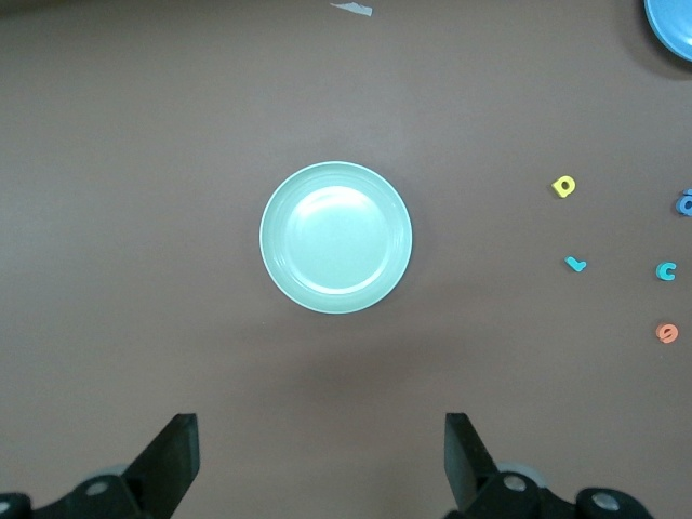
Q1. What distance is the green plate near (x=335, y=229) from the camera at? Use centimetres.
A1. 55.7 cm

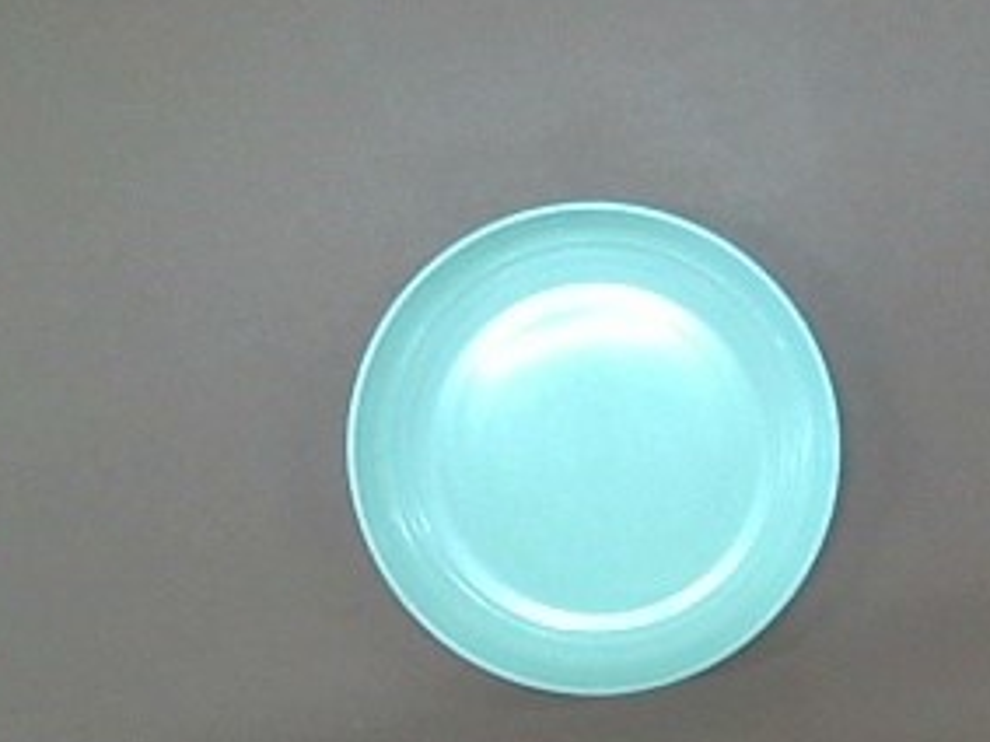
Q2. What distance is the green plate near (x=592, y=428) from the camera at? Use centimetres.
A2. 55.7 cm

